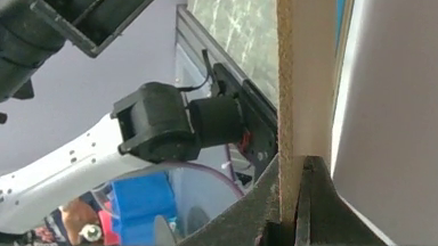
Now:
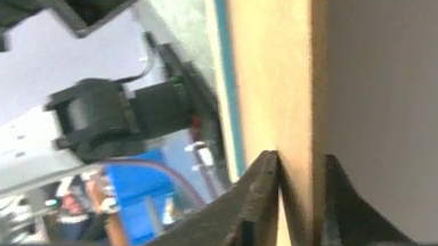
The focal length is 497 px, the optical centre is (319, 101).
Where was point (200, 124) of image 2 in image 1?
[251, 138]
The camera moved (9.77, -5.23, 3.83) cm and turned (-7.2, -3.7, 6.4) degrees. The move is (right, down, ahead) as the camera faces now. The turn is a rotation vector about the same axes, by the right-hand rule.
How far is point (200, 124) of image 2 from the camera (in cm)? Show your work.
In image 1: (251, 138)
Lens distortion: small
Without the rotation = (251, 138) rotated by (7.2, 3.7, -6.4) degrees = (285, 81)
Shift in x = 285 - 200 = 85 px
Pixels from centre = 285 - 319 = -34 px
Depth = (focal length · move right - pixels from centre · move ahead) / shift = (497 · 9.77 - (-34) · 3.83) / 85 = (4855.69 - (-130.22)) / 85 = 4985.91 / 85 = 58.7 cm
